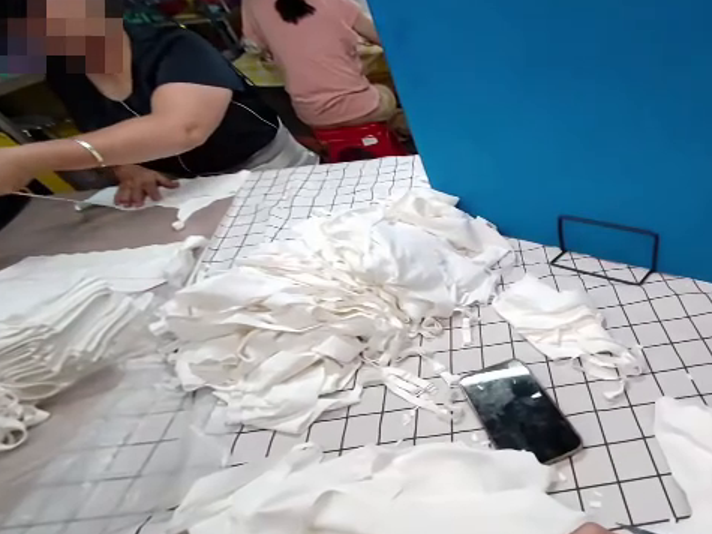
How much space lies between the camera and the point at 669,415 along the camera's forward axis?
0.360 metres

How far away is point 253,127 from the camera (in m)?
1.314

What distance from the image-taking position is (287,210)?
41.29 inches

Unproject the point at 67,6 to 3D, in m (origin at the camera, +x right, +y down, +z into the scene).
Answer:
(-0.429, -0.571, 1.140)

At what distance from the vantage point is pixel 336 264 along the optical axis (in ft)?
2.231

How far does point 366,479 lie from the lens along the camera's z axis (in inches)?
17.84

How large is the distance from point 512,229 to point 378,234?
21.1 cm

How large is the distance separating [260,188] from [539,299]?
760 millimetres

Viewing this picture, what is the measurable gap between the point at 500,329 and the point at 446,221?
256 mm

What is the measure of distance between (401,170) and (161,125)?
1.374 ft

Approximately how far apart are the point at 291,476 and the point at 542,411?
0.838 feet

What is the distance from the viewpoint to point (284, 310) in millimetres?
632

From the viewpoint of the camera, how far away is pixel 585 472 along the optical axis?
0.374m

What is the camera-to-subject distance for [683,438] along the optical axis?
1.104 feet

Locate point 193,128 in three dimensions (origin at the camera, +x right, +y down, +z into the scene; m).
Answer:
(-0.264, -0.335, 1.133)

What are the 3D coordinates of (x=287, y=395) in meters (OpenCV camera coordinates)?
(-0.071, 0.191, 0.588)

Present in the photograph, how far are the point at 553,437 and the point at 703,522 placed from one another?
165 mm

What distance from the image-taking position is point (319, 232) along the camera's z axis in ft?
2.525
